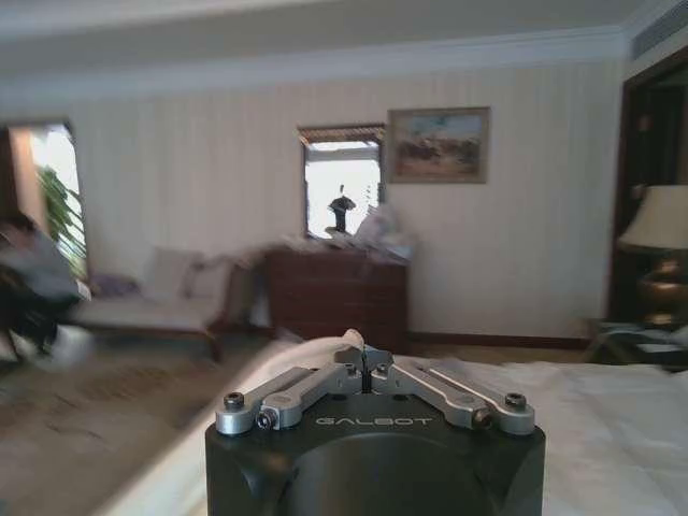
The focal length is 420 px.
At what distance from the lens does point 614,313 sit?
323.2 cm

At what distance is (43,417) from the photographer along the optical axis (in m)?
2.534

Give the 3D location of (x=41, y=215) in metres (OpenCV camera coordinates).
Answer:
(-3.219, -0.494, 4.529)

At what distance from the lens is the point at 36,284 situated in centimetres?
330.9

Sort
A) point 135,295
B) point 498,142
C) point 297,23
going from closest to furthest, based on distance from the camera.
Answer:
1. point 297,23
2. point 498,142
3. point 135,295

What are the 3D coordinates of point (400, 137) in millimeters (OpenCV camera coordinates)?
(512, -1031, 3499)

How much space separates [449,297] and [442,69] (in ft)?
6.134

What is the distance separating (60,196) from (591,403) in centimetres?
495.0

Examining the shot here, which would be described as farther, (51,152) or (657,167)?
(51,152)

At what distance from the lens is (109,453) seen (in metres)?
2.181

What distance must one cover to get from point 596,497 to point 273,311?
2758 millimetres

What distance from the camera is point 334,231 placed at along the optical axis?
369.5cm

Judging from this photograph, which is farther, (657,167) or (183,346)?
(183,346)

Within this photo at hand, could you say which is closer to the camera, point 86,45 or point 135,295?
point 86,45

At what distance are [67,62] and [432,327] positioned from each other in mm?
3885

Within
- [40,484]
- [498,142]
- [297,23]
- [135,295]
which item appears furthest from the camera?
[135,295]

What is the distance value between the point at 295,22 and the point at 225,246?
200.2 cm

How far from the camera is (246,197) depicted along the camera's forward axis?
384.0 centimetres

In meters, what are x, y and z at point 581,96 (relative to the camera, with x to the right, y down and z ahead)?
(1.853, -1.262, 3.195)

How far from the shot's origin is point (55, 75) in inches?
154.22

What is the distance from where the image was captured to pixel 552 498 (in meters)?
0.935

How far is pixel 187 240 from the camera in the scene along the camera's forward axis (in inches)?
158.11

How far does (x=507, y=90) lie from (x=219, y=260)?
2839mm
